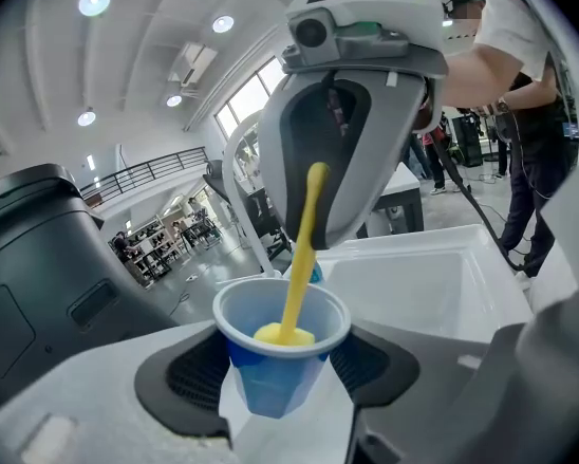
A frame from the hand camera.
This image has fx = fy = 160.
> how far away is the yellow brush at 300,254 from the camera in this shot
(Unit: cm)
It's about 7.0 cm away.
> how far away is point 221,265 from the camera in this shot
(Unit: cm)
It's about 227.7 cm away.
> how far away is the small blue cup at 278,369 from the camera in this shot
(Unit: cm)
It's about 6.9 cm away.
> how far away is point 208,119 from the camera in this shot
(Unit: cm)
It's about 481.1 cm away.
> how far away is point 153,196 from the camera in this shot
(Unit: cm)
It's about 403.1 cm away.
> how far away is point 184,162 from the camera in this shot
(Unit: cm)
It's about 491.5 cm away.
